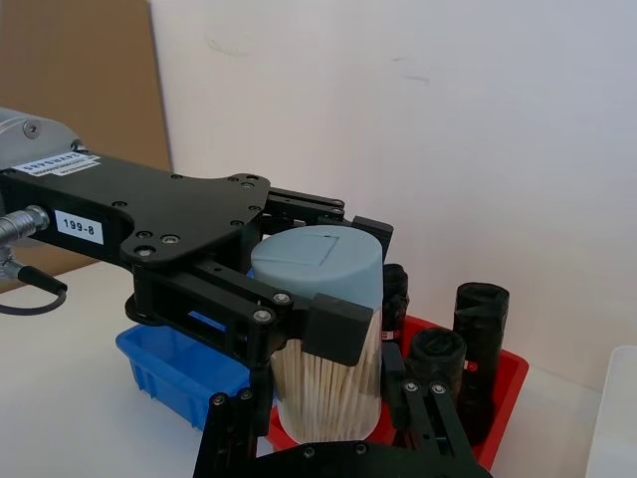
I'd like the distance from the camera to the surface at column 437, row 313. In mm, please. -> 577 millimetres
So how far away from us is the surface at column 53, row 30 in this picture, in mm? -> 660 millimetres
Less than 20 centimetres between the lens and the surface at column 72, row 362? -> No
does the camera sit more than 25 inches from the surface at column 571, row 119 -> No
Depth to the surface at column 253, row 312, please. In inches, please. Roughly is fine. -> 5 inches
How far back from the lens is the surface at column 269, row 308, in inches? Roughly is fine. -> 5 inches
